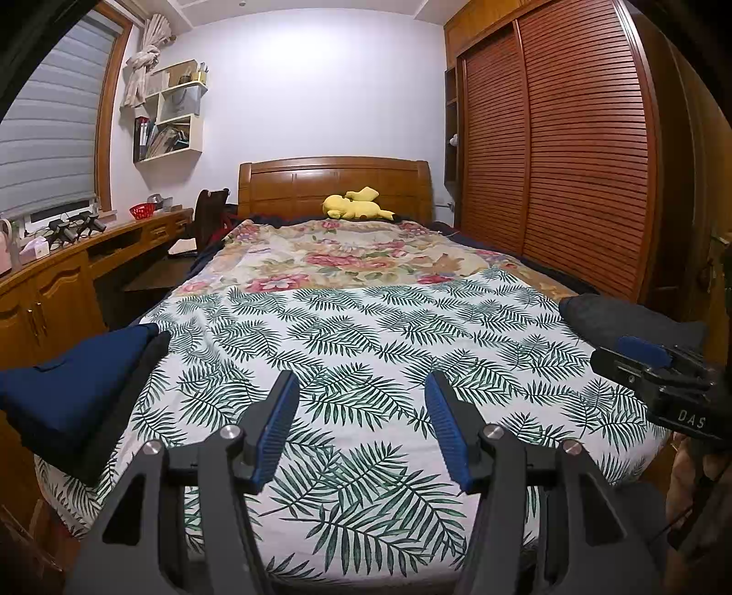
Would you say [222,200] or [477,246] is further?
[222,200]

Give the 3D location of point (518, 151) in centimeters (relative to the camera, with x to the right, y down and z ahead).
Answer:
(79.0, -78.1, 111.9)

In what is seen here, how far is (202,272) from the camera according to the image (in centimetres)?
104.8

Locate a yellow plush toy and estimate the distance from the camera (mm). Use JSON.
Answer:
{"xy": [355, 206], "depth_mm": 1842}

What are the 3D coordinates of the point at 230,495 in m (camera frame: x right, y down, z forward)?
(-0.034, 0.049, 0.054)

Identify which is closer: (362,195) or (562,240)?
(562,240)

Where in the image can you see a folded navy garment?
[69,385]

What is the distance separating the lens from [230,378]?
42.3 cm

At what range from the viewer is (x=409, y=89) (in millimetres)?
1793

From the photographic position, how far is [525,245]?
3.952 ft

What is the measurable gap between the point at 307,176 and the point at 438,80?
4.684ft

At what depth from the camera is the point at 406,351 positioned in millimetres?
539

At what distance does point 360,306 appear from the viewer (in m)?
0.738

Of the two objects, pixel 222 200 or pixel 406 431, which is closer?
pixel 406 431

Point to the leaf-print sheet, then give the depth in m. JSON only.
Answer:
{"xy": [366, 330], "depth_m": 0.618}

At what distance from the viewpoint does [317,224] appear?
1730 mm

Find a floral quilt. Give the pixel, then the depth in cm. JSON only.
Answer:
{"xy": [357, 256], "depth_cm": 125.8}

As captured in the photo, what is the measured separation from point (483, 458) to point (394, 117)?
7.863 feet

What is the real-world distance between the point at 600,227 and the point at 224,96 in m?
2.520

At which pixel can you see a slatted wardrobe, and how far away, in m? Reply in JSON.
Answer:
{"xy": [572, 151], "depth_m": 0.769}

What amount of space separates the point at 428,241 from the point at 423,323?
96.2 cm

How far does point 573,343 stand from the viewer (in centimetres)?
50.7
